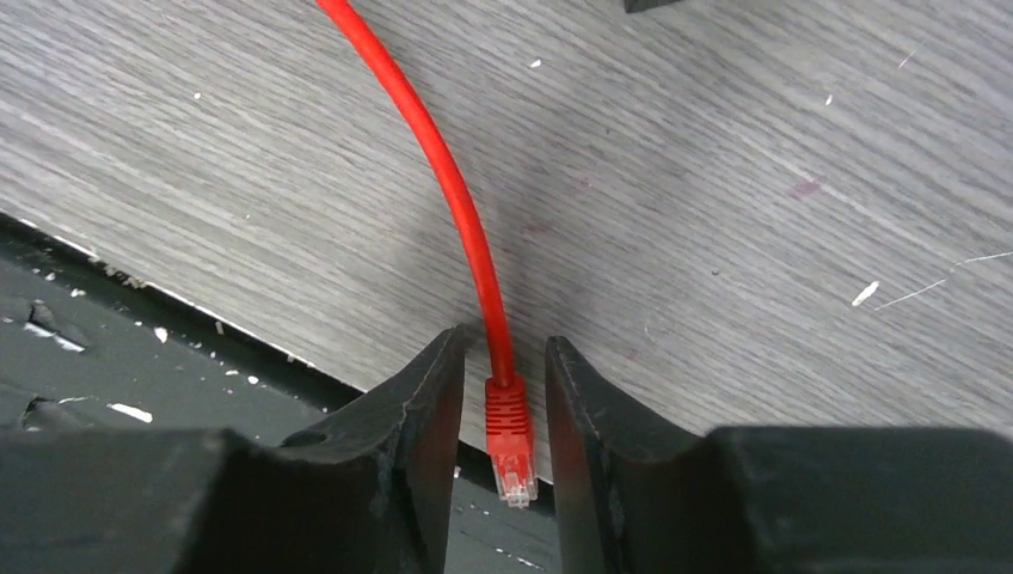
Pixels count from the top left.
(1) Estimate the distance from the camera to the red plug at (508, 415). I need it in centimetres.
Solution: 14.6
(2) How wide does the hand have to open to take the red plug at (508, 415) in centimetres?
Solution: 1.4
